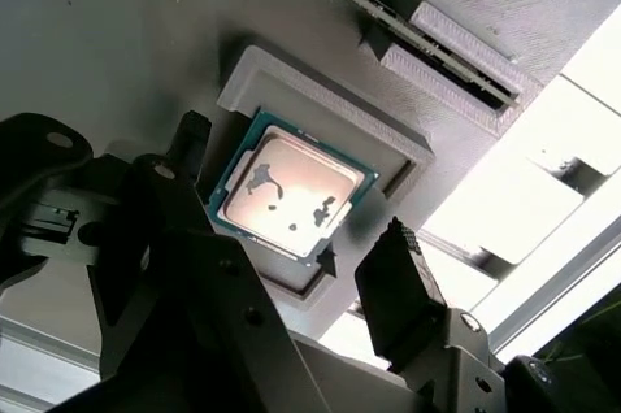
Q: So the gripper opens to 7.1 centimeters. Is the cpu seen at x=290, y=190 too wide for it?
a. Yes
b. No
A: b. No
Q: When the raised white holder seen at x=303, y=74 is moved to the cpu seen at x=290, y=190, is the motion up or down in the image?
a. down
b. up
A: a. down
